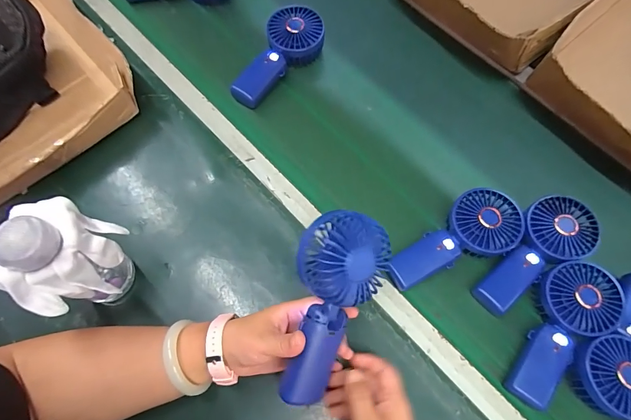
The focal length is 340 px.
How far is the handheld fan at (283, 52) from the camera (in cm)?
53.3
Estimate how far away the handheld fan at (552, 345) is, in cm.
40.7
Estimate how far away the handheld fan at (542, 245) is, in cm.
44.5
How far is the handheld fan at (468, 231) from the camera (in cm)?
44.6
